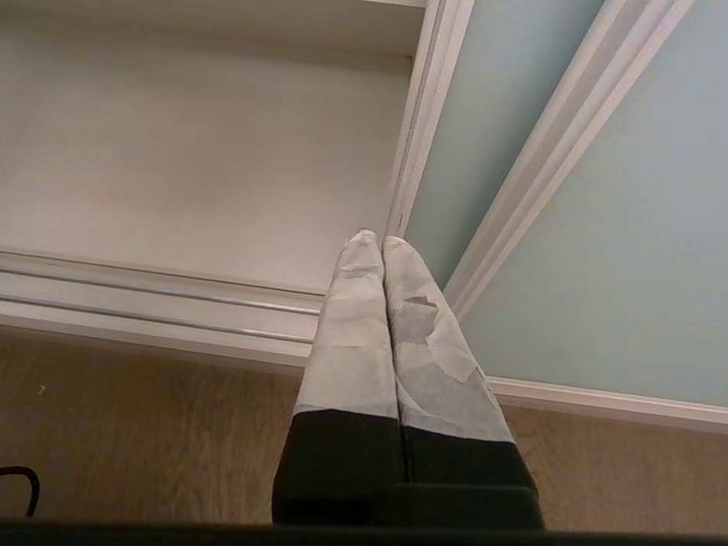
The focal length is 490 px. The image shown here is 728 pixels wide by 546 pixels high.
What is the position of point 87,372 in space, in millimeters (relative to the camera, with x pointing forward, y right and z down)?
(701, -416, 150)

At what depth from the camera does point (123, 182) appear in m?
0.753

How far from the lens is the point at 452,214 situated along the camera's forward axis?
0.388 meters

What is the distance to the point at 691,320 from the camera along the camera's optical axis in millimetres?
456

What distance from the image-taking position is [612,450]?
2.461 ft

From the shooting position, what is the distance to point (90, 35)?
874mm

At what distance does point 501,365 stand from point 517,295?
0.209m

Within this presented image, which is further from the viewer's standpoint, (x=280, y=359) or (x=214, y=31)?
(x=214, y=31)

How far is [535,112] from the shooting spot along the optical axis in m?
0.286

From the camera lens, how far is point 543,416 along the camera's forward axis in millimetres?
758

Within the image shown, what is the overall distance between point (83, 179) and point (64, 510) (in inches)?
19.11

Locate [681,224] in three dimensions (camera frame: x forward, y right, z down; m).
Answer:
(0.328, 0.206, -0.031)

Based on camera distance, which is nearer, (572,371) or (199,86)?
(572,371)

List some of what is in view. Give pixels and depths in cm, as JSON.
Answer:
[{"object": "floor rails", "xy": [72, 295], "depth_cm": 67.5}, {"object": "sliding wardrobe door", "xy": [642, 227], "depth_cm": 33.3}]

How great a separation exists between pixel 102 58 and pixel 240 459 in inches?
29.33

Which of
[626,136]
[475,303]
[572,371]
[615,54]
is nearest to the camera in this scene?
[615,54]

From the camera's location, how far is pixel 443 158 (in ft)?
1.077

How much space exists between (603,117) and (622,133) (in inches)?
1.19
